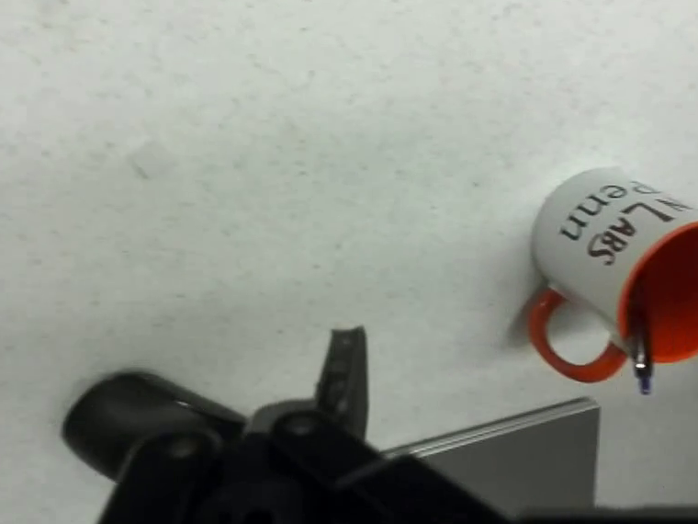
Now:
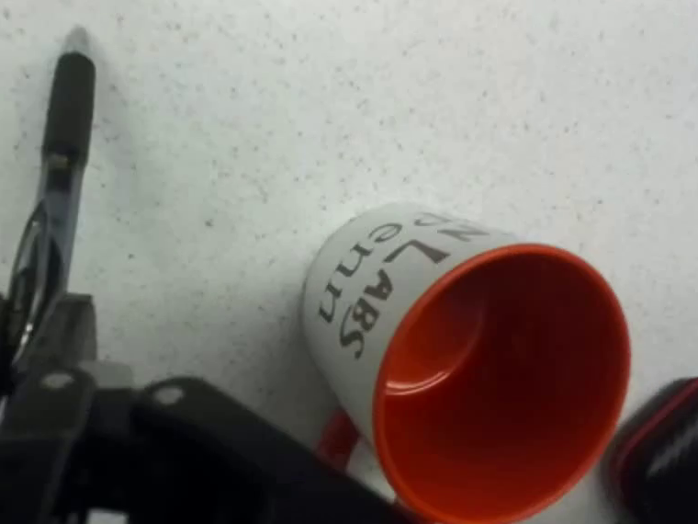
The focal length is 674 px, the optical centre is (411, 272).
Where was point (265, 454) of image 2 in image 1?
on the gripper
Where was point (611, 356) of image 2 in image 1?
on the gripper
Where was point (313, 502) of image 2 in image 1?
on the gripper
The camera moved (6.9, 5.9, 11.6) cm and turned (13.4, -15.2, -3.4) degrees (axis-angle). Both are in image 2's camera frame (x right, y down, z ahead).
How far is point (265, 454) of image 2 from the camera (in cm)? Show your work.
Same point in image 1: it moves with the camera, so can't triangulate
Estimated depth ≈ 10.9 cm
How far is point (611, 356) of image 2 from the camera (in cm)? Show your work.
Same point in image 1: it moves with the camera, so can't triangulate
Estimated depth ≈ 18.3 cm
